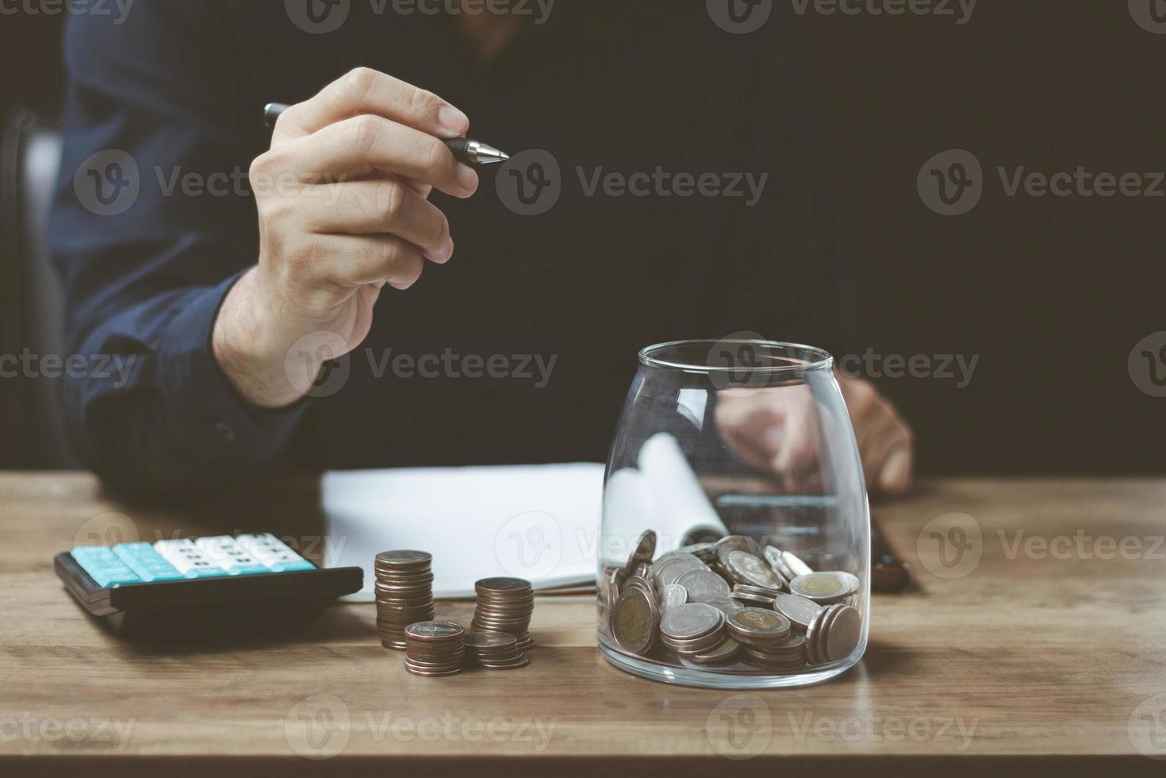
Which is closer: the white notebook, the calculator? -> In this photo, of the white notebook and the calculator, the one closer to the camera is the calculator.
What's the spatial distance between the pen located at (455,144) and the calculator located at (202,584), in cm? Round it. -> Taking depth into account, the pen located at (455,144) and the calculator located at (202,584) are 23 cm apart.
